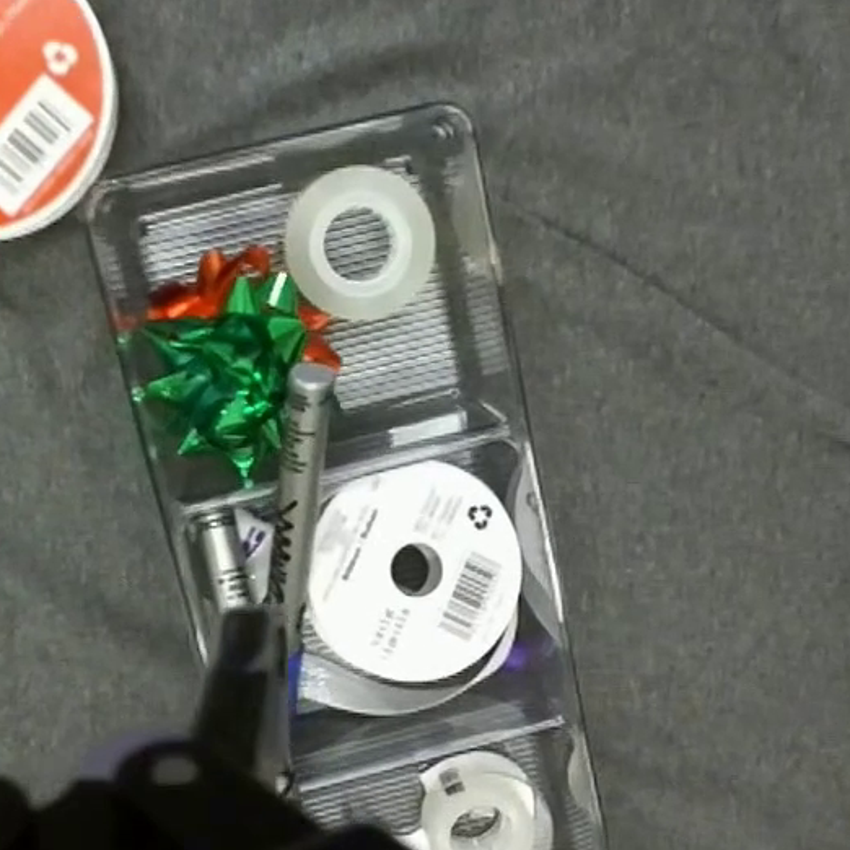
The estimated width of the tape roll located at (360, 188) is 0.054 metres.
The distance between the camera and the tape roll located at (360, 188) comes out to 0.422 metres.
